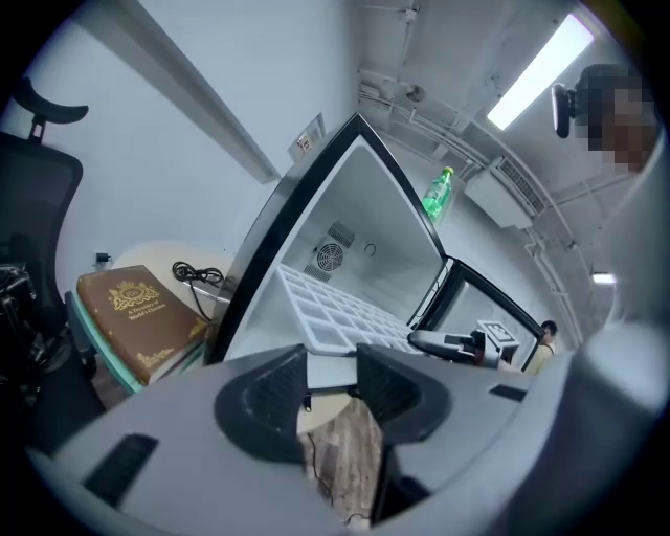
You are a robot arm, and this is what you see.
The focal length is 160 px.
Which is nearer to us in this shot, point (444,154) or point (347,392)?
point (347,392)
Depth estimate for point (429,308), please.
14.2 in
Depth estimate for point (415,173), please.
77.6 in
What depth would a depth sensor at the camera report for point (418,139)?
72.6 in
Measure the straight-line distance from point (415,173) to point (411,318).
94.7 in
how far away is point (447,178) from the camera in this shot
14.3 in
